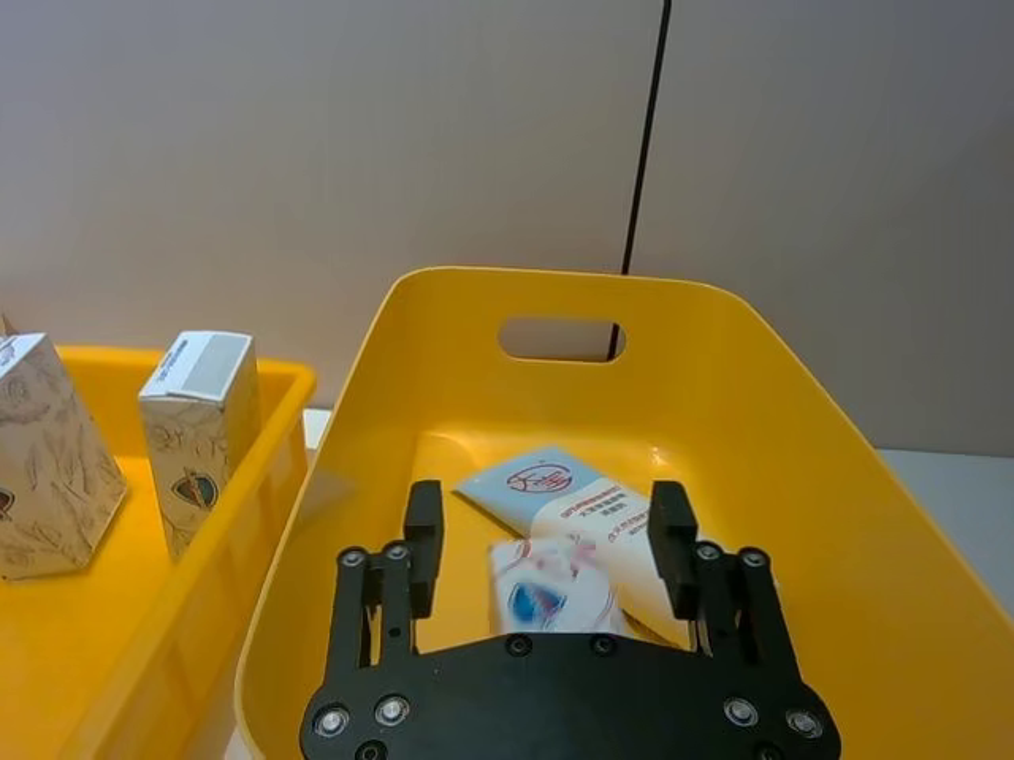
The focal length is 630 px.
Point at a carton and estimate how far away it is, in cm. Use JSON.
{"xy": [198, 399], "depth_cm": 26.1}
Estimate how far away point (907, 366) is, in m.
0.410
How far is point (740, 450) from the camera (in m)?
0.341
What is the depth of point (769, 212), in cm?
36.3
